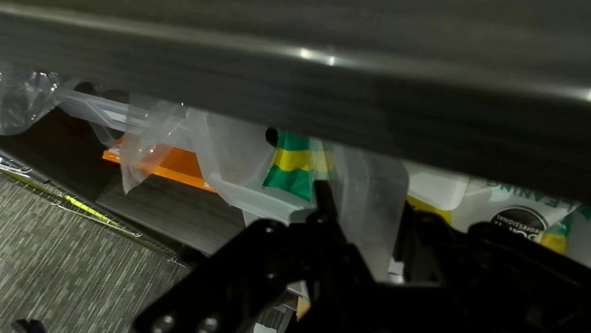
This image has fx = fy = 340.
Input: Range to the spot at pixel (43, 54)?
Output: About 102 mm.
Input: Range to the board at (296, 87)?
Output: About 65 mm.
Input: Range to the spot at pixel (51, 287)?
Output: About 1957 mm.
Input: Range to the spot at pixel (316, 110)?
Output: About 68 mm.
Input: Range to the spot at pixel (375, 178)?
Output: About 133 mm.
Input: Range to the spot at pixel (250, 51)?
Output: About 64 mm.
